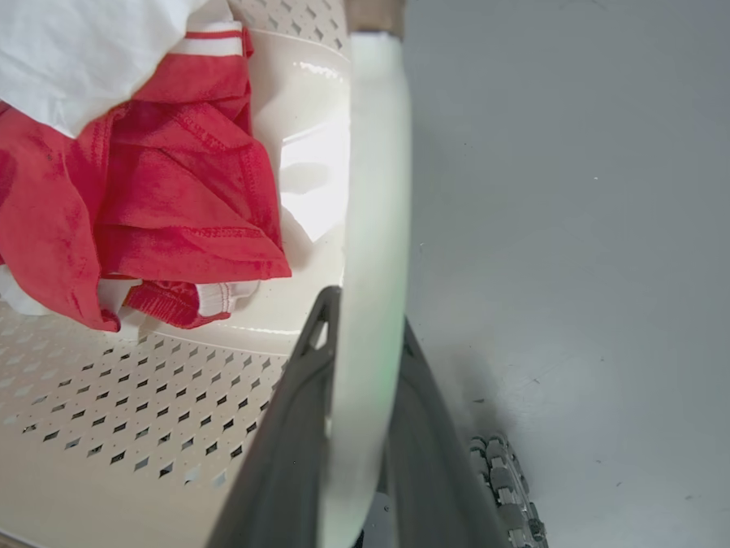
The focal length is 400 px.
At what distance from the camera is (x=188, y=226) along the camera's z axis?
0.720 ft

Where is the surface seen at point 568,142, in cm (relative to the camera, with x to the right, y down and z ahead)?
(21.0, -13.6, 41.9)

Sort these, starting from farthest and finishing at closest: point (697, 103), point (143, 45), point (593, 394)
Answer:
point (593, 394)
point (697, 103)
point (143, 45)

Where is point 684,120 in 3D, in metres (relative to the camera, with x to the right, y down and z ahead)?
(0.299, -0.144, 0.377)

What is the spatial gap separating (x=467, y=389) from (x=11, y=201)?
485 mm

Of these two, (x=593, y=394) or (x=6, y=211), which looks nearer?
(x=6, y=211)

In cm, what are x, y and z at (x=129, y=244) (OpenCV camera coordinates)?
(-13.3, -1.7, 21.9)

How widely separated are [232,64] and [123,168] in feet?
0.27

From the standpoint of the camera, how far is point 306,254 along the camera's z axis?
25.6 cm

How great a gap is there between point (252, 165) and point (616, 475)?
1.857 ft

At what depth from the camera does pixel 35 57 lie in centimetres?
17.4

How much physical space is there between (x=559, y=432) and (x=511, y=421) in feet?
0.19

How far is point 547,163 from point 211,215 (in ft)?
1.18

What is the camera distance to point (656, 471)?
496 millimetres

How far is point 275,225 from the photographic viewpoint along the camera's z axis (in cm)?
24.3

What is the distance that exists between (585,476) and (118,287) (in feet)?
1.86

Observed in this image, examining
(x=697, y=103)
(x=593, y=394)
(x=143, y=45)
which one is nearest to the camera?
(x=143, y=45)

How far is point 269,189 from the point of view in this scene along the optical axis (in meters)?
0.24

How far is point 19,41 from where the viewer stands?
171 mm

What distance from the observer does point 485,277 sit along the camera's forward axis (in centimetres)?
47.7

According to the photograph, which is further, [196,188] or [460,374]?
[460,374]

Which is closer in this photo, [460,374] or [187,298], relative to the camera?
[187,298]

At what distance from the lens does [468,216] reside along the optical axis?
17.58 inches
